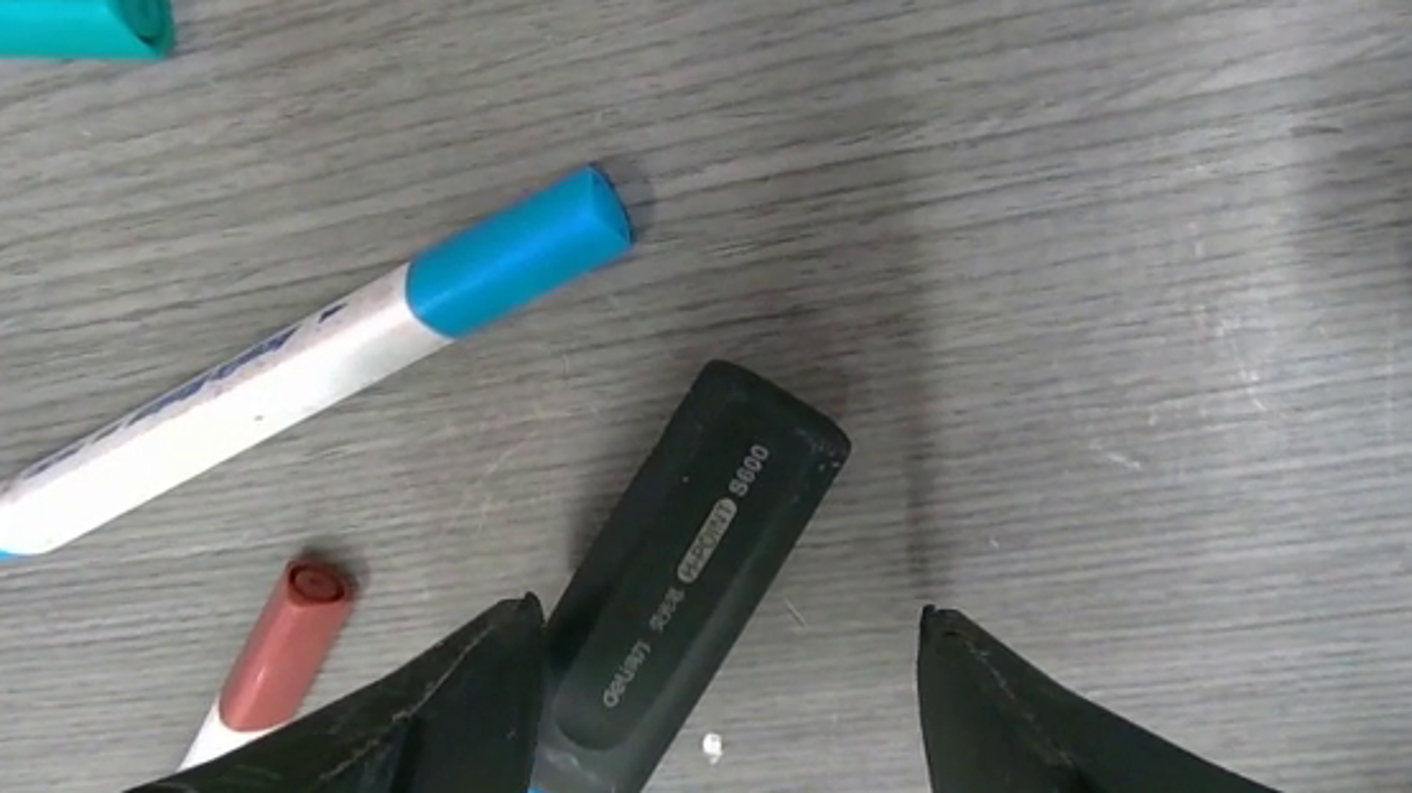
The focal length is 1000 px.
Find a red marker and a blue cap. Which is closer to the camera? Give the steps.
Red marker: at (296, 631), depth ≈ 16.2 cm
Blue cap: at (569, 230), depth ≈ 13.2 cm
Comparison: 13.2 < 16.2
Closer: blue cap
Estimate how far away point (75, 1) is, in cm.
12.8
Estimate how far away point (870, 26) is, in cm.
12.8
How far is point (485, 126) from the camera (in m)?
0.138
